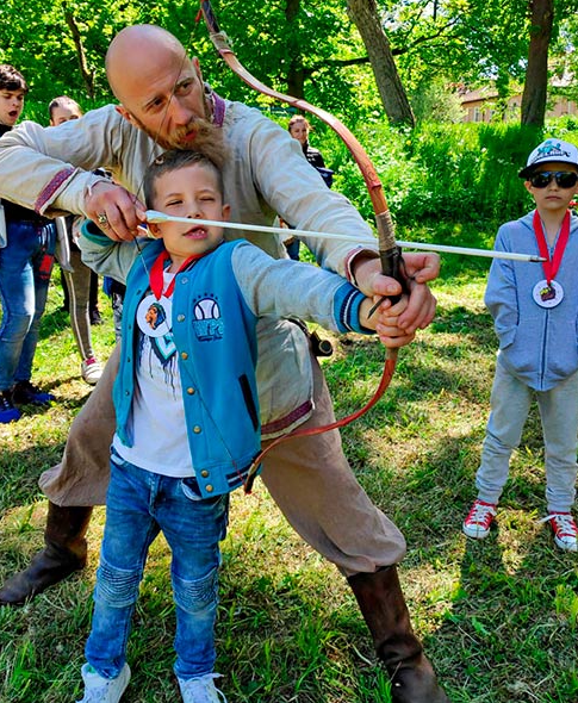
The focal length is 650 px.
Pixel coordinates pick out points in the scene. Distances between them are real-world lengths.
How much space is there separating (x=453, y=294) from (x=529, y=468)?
340 cm

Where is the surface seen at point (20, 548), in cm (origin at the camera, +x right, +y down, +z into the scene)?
(-120, 89, 288)

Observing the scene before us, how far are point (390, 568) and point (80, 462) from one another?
119 centimetres

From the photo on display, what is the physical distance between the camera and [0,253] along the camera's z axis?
4.08 meters

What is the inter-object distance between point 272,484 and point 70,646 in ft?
3.34

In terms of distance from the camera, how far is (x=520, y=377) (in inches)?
117

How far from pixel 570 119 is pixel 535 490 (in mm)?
18811

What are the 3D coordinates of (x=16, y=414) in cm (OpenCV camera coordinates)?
(-176, 40, 414)

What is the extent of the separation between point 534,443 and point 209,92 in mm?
2888

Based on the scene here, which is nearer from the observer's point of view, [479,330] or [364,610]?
[364,610]

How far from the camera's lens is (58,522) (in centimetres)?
259

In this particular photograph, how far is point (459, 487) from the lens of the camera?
11.2 ft

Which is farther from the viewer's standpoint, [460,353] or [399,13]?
[399,13]

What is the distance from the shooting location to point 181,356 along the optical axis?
1.73 m

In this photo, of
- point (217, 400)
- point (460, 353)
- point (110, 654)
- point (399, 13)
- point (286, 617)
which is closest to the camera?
point (217, 400)

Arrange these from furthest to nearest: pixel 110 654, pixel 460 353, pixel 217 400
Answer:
pixel 460 353 > pixel 110 654 > pixel 217 400

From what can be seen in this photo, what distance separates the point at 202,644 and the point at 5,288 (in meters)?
2.90

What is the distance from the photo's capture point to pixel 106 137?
2.08 m

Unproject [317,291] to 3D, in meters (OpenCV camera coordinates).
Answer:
(0.06, -0.13, 1.42)

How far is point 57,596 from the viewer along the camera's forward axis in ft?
8.54

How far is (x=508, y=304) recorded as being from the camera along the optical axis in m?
2.97

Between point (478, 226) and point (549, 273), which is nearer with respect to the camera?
point (549, 273)

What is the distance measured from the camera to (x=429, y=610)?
261 centimetres
